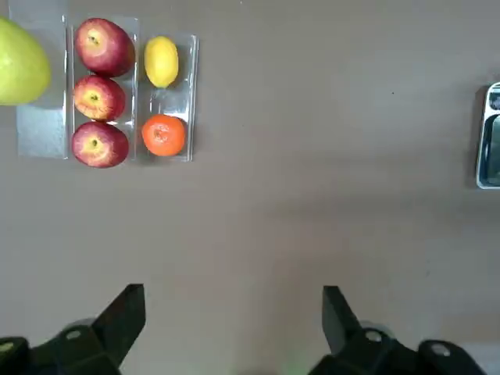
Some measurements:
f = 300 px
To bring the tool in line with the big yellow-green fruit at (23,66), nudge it left.
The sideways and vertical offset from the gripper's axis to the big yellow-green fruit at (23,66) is 29.0 centimeters to the left and 18.2 centimeters up.
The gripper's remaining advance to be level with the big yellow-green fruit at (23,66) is 25.1 centimeters.
